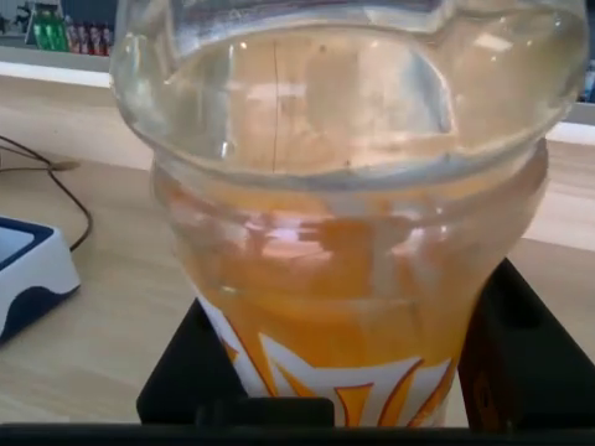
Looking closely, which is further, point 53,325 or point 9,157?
point 9,157

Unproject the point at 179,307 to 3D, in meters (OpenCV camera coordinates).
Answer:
(-0.112, 0.082, 0.395)

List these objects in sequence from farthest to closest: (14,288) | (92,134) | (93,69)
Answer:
(92,134)
(93,69)
(14,288)

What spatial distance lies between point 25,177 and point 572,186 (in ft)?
2.61

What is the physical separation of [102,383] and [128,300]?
0.320 feet

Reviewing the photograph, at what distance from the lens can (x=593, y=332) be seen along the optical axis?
0.35 metres

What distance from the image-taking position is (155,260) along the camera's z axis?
461mm

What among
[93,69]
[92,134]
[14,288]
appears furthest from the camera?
[92,134]

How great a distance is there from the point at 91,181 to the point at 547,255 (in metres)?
0.66

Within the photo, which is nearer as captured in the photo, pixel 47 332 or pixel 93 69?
pixel 47 332

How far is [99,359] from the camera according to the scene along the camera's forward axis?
34.2cm

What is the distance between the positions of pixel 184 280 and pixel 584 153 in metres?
0.47

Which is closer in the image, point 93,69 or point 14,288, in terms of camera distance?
point 14,288

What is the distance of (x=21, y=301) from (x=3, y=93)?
58.2 centimetres

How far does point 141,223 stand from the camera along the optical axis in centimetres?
53.4

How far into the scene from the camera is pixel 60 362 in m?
0.34

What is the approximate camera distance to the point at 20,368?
0.34 meters

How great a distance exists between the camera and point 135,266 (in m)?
0.45

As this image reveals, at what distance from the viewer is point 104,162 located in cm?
72.4

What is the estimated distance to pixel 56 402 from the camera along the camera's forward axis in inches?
12.14

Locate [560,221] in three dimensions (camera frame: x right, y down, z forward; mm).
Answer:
(329, -2, 477)

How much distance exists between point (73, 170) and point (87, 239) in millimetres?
237

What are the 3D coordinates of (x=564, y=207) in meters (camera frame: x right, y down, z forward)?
(0.328, -0.019, 0.470)
